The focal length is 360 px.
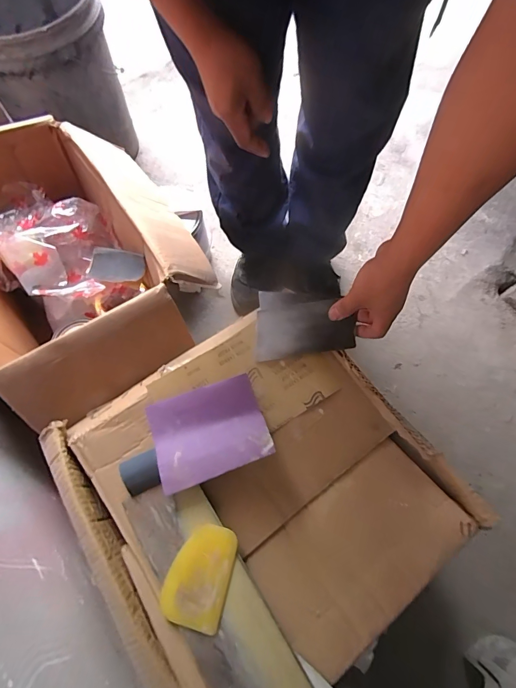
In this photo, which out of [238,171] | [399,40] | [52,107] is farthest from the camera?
[52,107]

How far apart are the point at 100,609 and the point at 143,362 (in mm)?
316

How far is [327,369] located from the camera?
50.5 cm

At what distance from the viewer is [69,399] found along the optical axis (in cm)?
48.4

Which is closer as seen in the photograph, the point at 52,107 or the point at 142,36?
the point at 52,107

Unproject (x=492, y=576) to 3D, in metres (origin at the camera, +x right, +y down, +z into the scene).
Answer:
(0.460, 0.456, 0.715)

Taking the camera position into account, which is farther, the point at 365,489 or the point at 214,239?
the point at 214,239

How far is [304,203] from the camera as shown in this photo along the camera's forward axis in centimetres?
72.0

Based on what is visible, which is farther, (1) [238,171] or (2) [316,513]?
(1) [238,171]

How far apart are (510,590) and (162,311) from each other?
81.6cm

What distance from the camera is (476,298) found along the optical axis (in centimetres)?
88.3

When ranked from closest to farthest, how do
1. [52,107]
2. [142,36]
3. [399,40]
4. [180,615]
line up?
[180,615], [399,40], [52,107], [142,36]

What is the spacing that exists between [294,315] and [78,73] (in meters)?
0.767

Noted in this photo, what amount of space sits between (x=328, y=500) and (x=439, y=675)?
47.5 cm

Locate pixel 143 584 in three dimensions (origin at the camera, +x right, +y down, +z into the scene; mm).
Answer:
(-129, 270, 409)

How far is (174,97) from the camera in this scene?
3.860 feet

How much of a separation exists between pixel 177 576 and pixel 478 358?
76.8 centimetres

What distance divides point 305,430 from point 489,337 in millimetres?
613

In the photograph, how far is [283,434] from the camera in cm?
48.9

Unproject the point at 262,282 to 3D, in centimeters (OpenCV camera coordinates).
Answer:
(1.0, -14.2, 84.7)

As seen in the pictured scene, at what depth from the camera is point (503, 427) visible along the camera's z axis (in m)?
0.784

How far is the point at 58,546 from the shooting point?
1.542 feet

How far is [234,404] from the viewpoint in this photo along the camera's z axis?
46.8 centimetres
